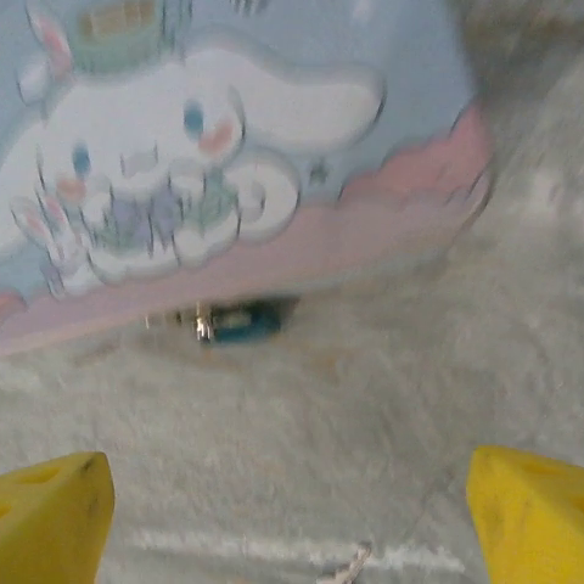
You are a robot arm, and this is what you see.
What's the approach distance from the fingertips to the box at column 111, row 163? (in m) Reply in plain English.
Measured along the approach axis, the fingertips are short of the box at column 111, row 163 by 0.062 m.
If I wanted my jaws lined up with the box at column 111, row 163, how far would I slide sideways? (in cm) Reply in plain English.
The left/right gap between the gripper fingers and the box at column 111, row 163 measures 4.8 cm left.
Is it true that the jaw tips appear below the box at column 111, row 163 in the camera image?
Yes.
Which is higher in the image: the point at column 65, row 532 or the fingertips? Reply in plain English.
The fingertips are higher in the image.
